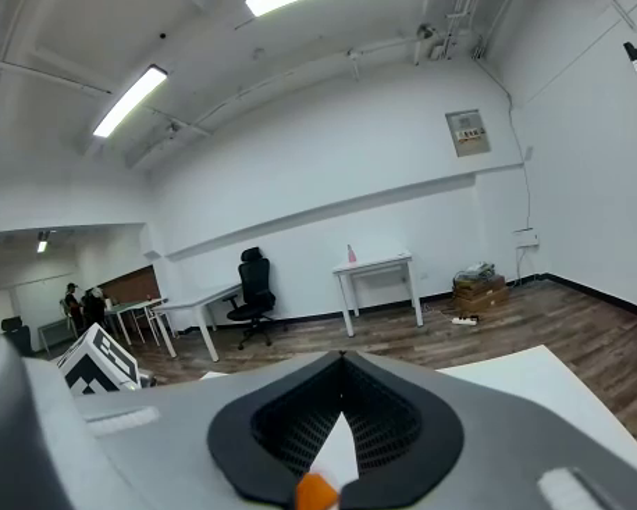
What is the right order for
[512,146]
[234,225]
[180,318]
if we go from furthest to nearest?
[180,318], [234,225], [512,146]

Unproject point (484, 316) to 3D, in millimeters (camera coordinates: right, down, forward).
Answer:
(1392, 536, 1415)

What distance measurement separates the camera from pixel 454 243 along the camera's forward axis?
1869mm

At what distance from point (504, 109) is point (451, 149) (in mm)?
814

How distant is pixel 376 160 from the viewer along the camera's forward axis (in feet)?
6.32

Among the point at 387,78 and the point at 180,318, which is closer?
the point at 387,78

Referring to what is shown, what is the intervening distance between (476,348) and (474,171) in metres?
1.64

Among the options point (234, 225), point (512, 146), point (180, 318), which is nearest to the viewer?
point (512, 146)

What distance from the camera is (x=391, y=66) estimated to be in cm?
168.9

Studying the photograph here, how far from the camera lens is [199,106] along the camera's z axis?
6.716ft

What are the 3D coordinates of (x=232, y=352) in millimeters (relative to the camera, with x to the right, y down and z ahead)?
(-969, 1073, 2186)

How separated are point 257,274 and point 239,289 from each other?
1.371 ft

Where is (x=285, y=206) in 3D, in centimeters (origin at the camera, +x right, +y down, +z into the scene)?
(-36.5, -53.4, 228.8)

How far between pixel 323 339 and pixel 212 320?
1.90 meters

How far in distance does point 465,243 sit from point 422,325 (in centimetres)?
96.7

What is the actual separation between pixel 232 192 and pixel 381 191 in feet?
5.74

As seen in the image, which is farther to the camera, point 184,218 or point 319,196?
point 184,218

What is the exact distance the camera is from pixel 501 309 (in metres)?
1.39

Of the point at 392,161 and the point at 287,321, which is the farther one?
the point at 287,321

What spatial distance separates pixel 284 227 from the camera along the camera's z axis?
2408mm

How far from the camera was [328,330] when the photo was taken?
2.17 m

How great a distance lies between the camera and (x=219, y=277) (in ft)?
9.26

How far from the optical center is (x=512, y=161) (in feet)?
4.80
